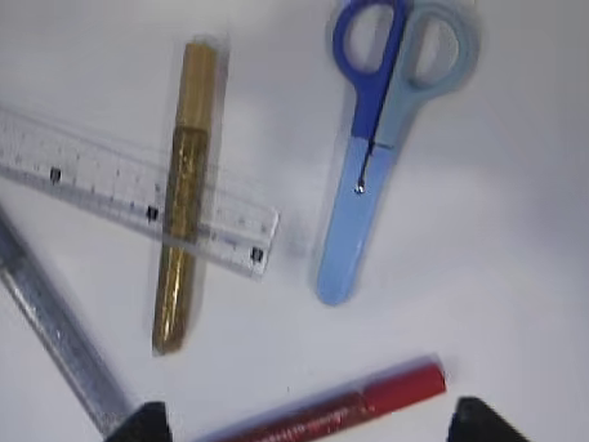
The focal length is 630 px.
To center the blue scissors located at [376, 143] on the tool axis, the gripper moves 31 mm to the right and 21 mm up.
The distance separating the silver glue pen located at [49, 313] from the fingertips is 204 mm.
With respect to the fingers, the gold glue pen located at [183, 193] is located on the left.
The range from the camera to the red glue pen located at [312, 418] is 270 mm.
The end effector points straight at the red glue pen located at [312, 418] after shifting 5 mm to the right and 90 mm down.
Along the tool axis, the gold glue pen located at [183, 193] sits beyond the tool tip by 157 mm.
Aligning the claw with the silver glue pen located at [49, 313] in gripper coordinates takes 113 mm to the left and 58 mm down.
